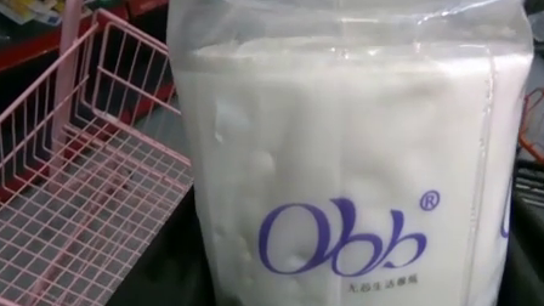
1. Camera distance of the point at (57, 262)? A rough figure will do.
115 centimeters.
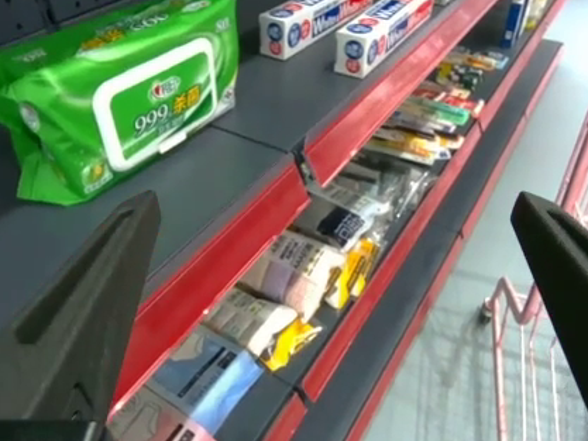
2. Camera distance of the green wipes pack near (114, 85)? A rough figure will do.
32 centimeters.
